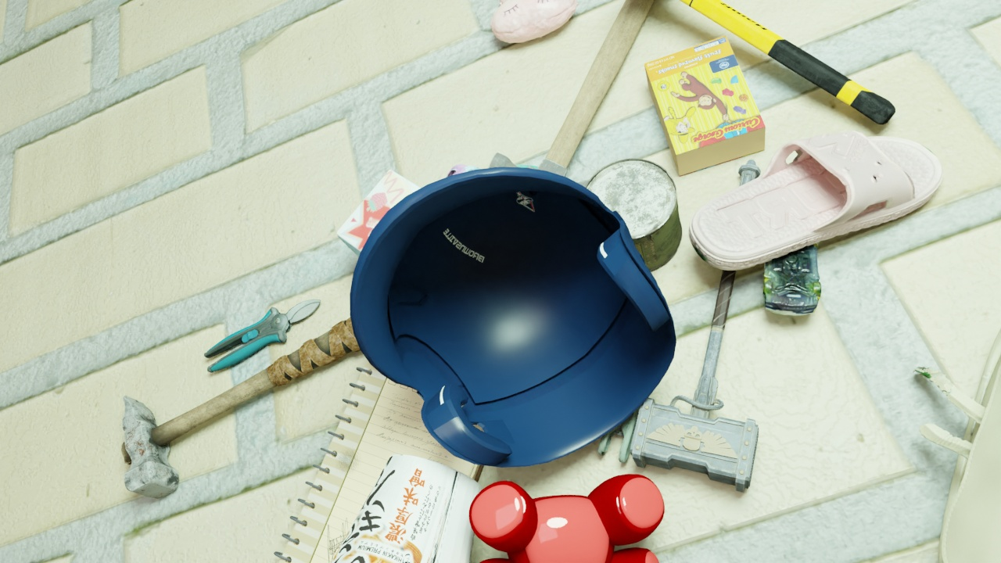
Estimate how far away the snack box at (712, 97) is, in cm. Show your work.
Opposite edges: (688, 48), (725, 162)
Real size across the line of sight ≈ 12.6 cm
Size in the image = √((725 − 688)² + (162 − 48)²) = 120 px
Focal length ≈ 720 px
Depth = focal length × real size / size in the image = 720 × 12.6 / 120 = 75.6 cm
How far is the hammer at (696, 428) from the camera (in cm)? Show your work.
Opposite edges: (726, 271), (694, 471)
Real size across the line of sight ≈ 18.7 cm
Size in the image = √((726 − 694)² + (471 − 271)²) = 203 px
Depth = focal length × real size / size in the image = 720 × 18.7 / 203 = 66.3 cm
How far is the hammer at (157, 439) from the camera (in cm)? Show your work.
Opposite edges: (123, 432), (360, 348)
Real size across the line of sight ≈ 27.3 cm
Size in the image = √((360 − 123)² + (432 − 348)²) = 251 px
Depth = focal length × real size / size in the image = 720 × 27.3 / 251 = 78.3 cm
